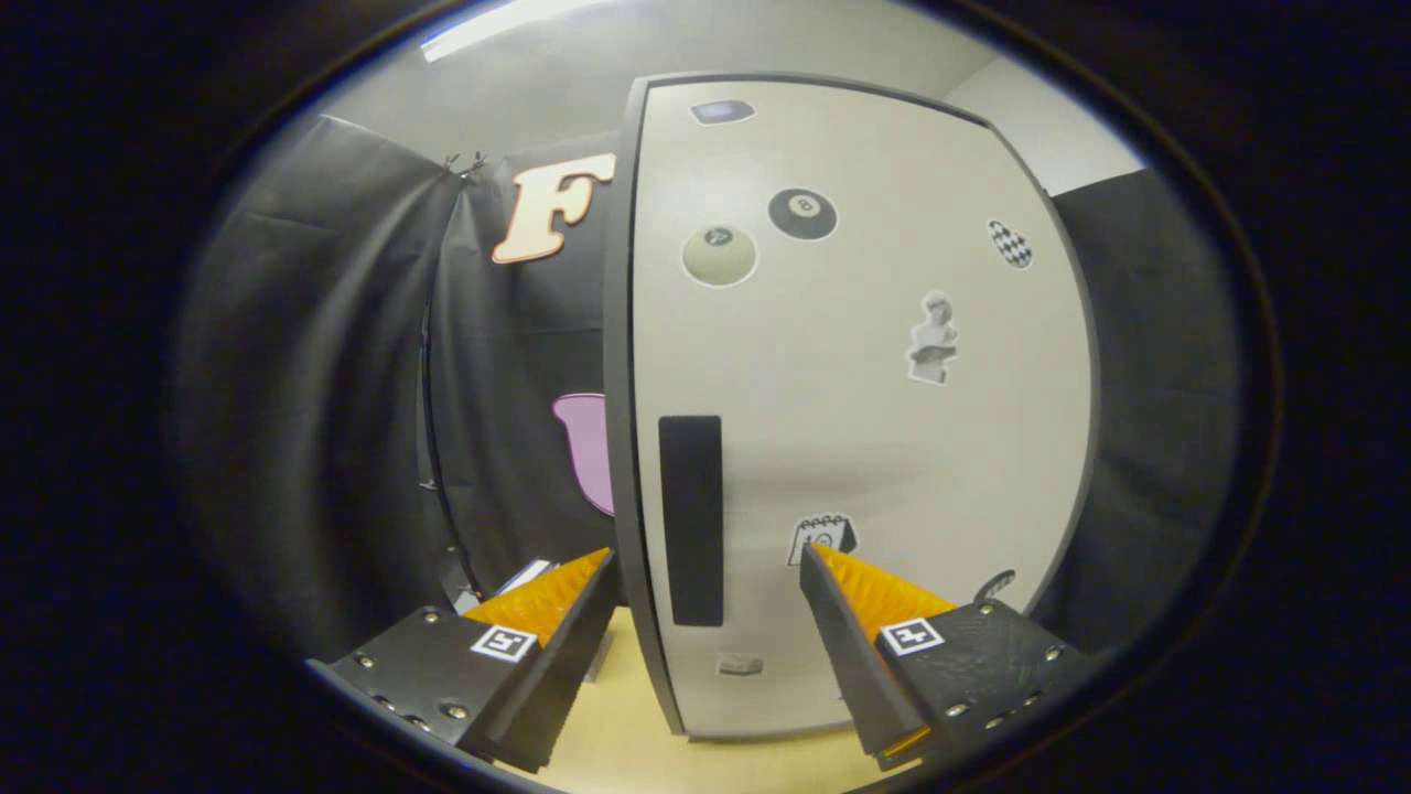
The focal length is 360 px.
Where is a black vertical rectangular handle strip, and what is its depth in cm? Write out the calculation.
Pixel: (691, 518)
Endpoints: (664, 522), (723, 520)
Size in the image = √((723 − 664)² + (522 − 520)²) = 59 px
Real size ≈ 3.3 cm
Distance from the camera = focal length × real size / size in the image = 360 × 3.3 / 59 = 20.1 cm
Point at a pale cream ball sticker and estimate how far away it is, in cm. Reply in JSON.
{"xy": [720, 256], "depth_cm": 18.7}
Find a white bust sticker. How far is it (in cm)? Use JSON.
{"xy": [933, 340], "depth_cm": 18.1}
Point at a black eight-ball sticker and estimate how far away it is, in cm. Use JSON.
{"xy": [803, 213], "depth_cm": 18.1}
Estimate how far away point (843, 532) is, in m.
0.195
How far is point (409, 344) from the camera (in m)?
0.578
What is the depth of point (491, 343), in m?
0.645
